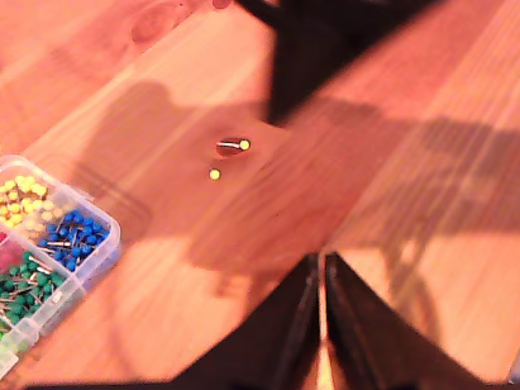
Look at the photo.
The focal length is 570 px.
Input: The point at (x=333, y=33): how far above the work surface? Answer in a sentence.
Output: Its height is 103 mm.
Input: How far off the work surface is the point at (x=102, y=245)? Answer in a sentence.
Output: It's 16 mm up.
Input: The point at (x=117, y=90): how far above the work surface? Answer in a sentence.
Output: It's 0 mm up.
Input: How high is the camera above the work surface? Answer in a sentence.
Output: It's 226 mm up.
